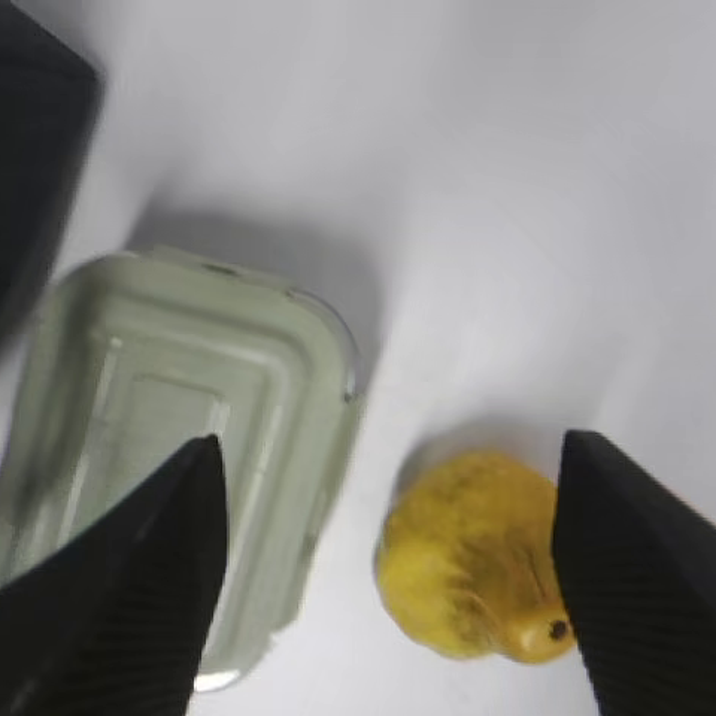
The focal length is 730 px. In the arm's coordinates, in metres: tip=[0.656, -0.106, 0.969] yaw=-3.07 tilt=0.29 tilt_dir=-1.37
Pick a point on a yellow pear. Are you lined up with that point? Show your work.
Yellow pear: at (467, 558)
Where the gripper would land: (396, 333)
Gap right in the image ≈ 0.024 m
Gap up in the image ≈ -0.063 m
Image right, in the arm's axes = (cos(yaw), sin(yaw)) = (cos(-3.07), sin(-3.07)) = (-0.997, -0.072)
Image up, in the arm's axes = (-sin(yaw), cos(yaw)) = (0.072, -0.997)
Move = gap right × image right + gap up × image up = 0.024 × (-0.997, -0.072) + (-0.063) × (0.072, -0.997) = (-0.028, 0.061) m
Goal = tip + move = (0.656, -0.106) + (-0.028, 0.061) = (0.628, -0.045) m
Distance to move = √((-0.028)² + 0.061²) = 0.067 m
Lined up (within 0.02 m)? 0.067 ≥ 0.02, so no
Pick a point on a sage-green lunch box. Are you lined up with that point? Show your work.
Sage-green lunch box: at (169, 434)
Where the gripper would land: (396, 333)
Gap right in the image ≈ -0.071 m
Gap up in the image ≈ -0.022 m
Image right, in the arm's axes = (cos(yaw), sin(yaw)) = (cos(-3.07), sin(-3.07)) = (-0.997, -0.072)
Image up, in the arm's axes = (-sin(yaw), cos(yaw)) = (0.072, -0.997)
Move = gap right × image right + gap up × image up = -0.071 × (-0.997, -0.072) + (-0.022) × (0.072, -0.997) = (0.069, 0.027) m
Goal = tip + move = (0.656, -0.106) + (0.069, 0.027) = (0.725, -0.079) m
Distance to move = √(0.069² + 0.027²) = 0.074 m
Lined up (within 0.02 m)? 0.074 ≥ 0.02, so no
